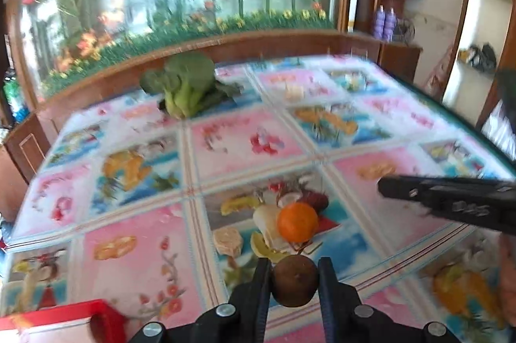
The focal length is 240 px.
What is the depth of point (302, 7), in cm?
101.4
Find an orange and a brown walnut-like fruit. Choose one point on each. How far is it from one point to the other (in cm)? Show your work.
Orange: at (298, 222), depth ≈ 18.6 cm
Brown walnut-like fruit: at (296, 277), depth ≈ 9.9 cm
Difference in the image plane ≈ 1.8 cm
Depth difference = 18.6 − 9.9 = 8.7 cm
Distance = √(difference in the image plane² + depth difference²) = √(1.8² + 8.7²) = 8.9 cm
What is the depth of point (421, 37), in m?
1.188
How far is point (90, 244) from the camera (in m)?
0.180
